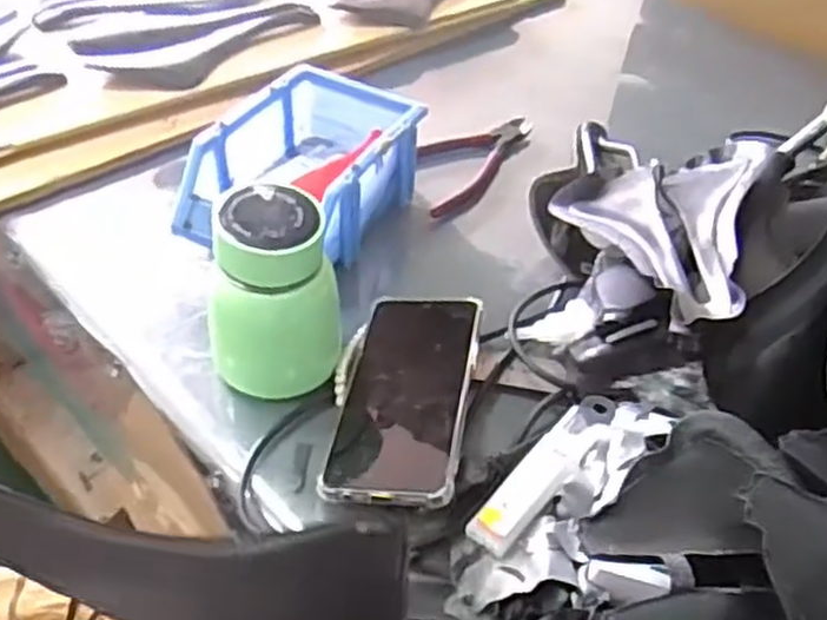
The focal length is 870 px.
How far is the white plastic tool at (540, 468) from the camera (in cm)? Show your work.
Edges: (605, 398), (480, 547)
Real span parallel to the image plane: about 11.3 cm
Apparent span = sqrt((605 - 480)^2 + (547 - 398)^2) = 194 px
Distance = focal length * real span / apparent span = 870 * 11.3 / 194 = 50.7 cm
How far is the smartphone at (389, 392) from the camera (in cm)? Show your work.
Edges: (417, 299), (383, 506)
Real span parallel to the image plane: about 12.8 cm
Apparent span = sqrt((417 - 383)^2 + (506 - 299)^2) = 210 px
Distance = focal length * real span / apparent span = 870 * 12.8 / 210 = 53.0 cm
